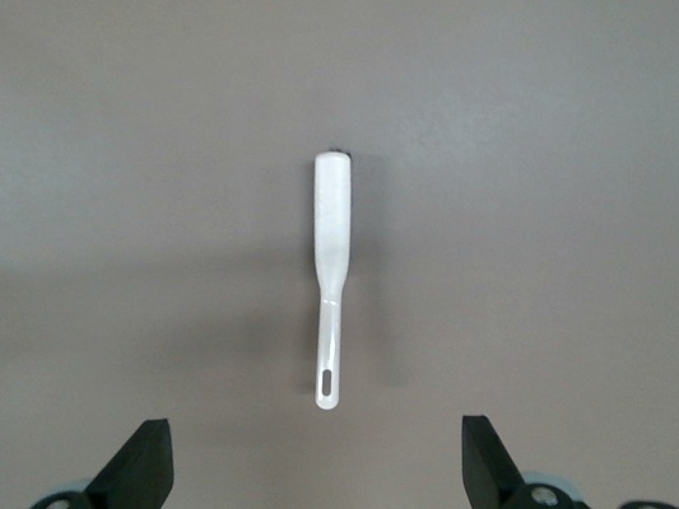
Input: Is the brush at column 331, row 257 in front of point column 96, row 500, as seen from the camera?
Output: no
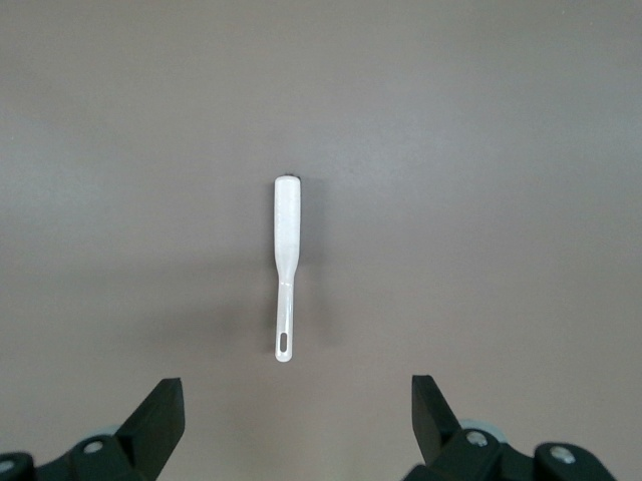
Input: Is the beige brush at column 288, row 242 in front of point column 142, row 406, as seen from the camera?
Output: no
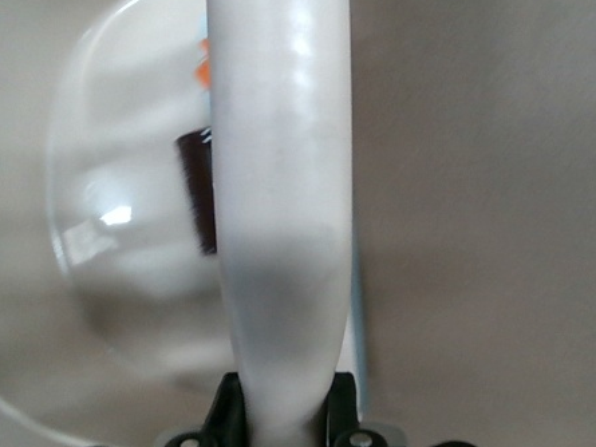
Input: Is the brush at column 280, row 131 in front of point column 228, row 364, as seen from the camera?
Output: yes
